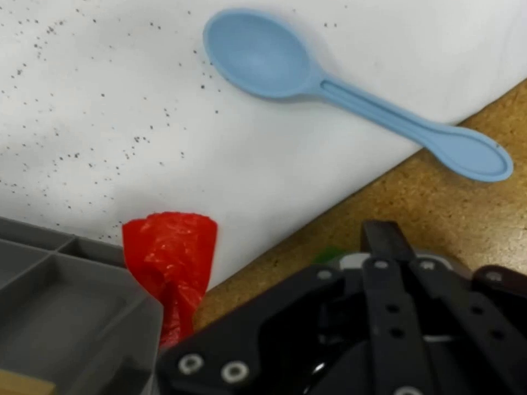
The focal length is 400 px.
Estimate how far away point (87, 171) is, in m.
0.199
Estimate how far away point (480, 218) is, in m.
0.204
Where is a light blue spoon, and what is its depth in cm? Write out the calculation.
Position in the image: (262, 57)
Opposite edges: (206, 24), (486, 181)
Size in the image = √((486 − 206)² + (181 − 24)²) = 321 px
Actual size ≈ 13.8 cm
Distance from the camera = focal length × actual size / size in the image = 400 × 13.8 / 321 = 17.2 cm
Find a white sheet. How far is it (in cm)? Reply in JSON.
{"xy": [267, 159], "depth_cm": 19.1}
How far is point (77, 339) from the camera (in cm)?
17.8
